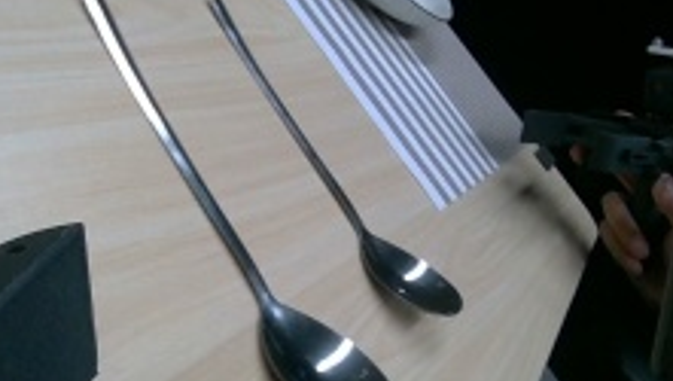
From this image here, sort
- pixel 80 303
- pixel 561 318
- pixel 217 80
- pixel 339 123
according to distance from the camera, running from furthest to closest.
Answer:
pixel 561 318 → pixel 339 123 → pixel 217 80 → pixel 80 303

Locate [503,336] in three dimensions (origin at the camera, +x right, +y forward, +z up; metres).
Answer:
(0.084, 0.335, -0.074)

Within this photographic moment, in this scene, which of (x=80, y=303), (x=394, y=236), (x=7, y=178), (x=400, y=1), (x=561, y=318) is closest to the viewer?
(x=80, y=303)

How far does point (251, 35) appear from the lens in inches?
12.90

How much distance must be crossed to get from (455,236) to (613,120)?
21.8cm

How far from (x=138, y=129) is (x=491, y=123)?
38.2cm

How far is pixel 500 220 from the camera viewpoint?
1.422 ft

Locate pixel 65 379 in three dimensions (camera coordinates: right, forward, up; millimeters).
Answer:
(-33, 79, -23)

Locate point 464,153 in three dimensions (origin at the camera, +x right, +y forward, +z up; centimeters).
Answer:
(8.7, 45.7, 2.5)

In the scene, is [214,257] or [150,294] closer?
[150,294]

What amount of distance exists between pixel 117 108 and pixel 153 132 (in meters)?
0.015

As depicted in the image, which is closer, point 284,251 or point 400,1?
point 284,251

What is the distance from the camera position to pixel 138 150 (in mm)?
218

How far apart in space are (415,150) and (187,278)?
22.1cm

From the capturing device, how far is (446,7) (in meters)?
0.535

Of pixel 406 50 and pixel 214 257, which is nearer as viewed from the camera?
pixel 214 257

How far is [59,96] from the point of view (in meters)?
0.206

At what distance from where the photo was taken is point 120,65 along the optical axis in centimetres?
23.8

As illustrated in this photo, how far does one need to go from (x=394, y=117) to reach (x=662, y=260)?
0.786 feet

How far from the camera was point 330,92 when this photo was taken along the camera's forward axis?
0.355 metres

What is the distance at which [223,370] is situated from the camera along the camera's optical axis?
0.190 m

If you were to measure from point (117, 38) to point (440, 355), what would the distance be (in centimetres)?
18.2

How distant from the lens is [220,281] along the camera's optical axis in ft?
0.690
